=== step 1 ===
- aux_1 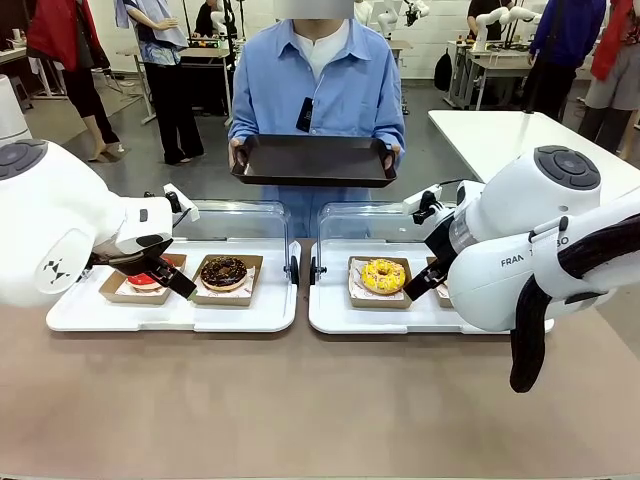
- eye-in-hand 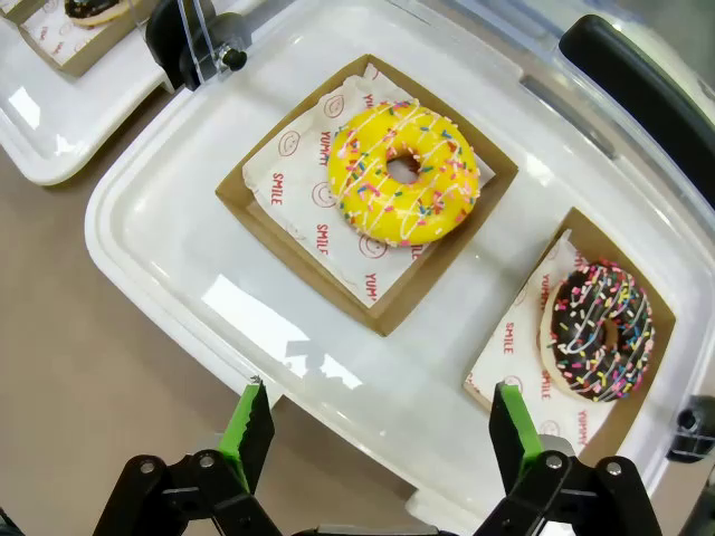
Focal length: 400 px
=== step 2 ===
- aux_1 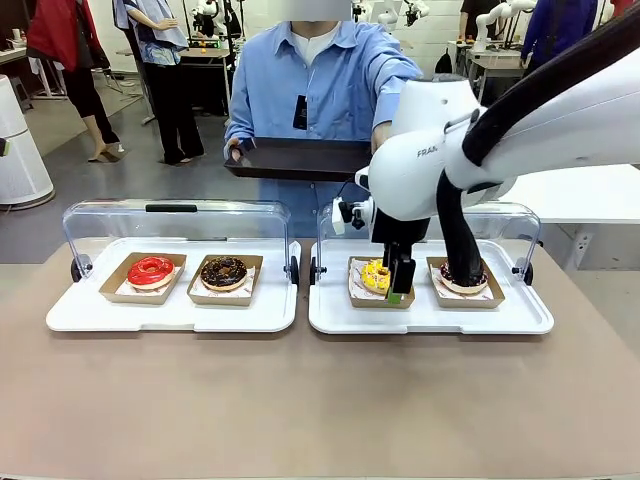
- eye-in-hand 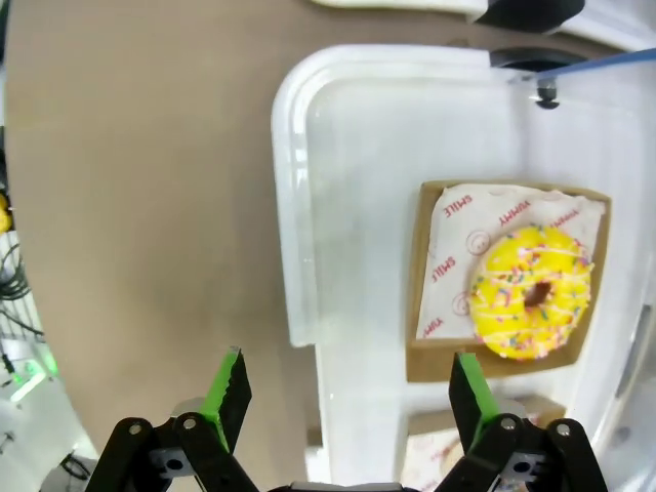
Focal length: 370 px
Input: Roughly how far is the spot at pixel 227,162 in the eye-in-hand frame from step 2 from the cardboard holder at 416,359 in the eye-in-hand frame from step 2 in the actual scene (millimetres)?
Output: roughly 184 millimeters
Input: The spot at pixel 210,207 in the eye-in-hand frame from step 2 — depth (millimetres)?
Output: It's 235 millimeters away.
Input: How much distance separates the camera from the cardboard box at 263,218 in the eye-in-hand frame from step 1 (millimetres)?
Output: About 249 millimeters from the camera.
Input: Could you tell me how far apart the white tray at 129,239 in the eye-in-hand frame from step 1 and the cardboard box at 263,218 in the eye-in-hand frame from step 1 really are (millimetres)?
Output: The distance is about 90 millimeters.
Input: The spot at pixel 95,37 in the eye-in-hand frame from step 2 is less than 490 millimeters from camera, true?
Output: Yep.
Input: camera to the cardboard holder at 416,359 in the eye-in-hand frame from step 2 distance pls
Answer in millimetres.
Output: 248 millimeters from the camera.
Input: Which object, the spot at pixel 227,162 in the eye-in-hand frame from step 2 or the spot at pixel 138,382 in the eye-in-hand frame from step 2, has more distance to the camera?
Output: Looks like the spot at pixel 138,382 in the eye-in-hand frame from step 2.
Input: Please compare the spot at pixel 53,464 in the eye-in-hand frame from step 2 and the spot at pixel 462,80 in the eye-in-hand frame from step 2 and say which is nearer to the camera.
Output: the spot at pixel 462,80 in the eye-in-hand frame from step 2
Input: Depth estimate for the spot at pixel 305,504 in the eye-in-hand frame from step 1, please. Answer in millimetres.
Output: I'd estimate 229 millimeters.
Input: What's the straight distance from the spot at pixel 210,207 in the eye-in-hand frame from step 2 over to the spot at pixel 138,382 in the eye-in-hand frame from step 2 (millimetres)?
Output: Approximately 169 millimeters.
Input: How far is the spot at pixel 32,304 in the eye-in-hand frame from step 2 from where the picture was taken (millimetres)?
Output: About 415 millimeters from the camera.
